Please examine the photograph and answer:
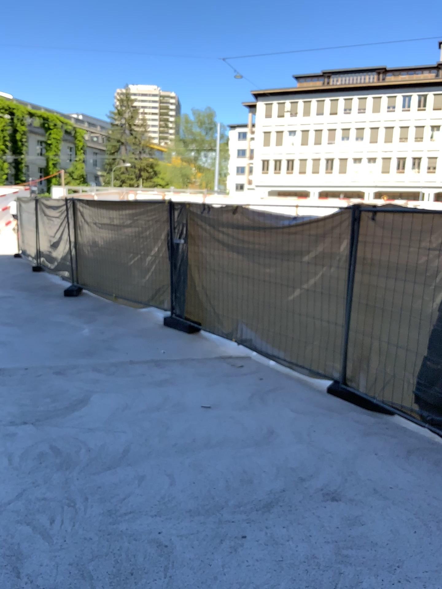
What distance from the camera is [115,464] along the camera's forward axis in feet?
10.6

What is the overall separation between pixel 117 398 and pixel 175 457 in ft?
4.48

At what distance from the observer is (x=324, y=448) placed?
3.63 m

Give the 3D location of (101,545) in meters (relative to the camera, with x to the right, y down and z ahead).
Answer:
(-0.59, 1.23, 2.41)

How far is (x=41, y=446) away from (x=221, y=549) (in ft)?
5.48

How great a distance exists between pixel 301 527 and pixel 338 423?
64.2 inches

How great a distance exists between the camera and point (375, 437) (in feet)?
12.8

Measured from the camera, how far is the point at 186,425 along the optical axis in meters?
3.97

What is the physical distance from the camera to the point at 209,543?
2459 millimetres

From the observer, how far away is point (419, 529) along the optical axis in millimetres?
2660

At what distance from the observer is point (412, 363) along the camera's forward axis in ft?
14.6

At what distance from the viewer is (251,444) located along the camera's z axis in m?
3.66

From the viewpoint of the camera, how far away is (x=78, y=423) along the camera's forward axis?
393 cm

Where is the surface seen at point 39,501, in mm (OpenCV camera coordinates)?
(-1022, 1168, 2773)

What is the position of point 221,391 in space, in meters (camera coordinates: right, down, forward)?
(-0.01, 0.97, 4.91)
